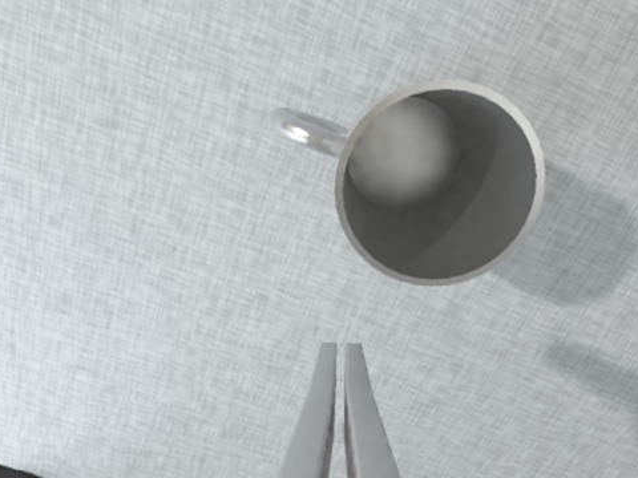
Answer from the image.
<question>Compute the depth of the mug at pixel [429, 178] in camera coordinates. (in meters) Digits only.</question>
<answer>0.253</answer>
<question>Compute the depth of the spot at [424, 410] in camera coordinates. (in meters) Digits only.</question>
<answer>0.313</answer>
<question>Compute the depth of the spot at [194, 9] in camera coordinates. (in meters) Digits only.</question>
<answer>0.239</answer>
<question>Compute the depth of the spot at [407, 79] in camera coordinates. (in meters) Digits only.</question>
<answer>0.240</answer>
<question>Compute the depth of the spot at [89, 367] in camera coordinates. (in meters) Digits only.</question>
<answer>0.325</answer>
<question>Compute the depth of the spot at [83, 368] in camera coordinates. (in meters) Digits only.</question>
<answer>0.325</answer>
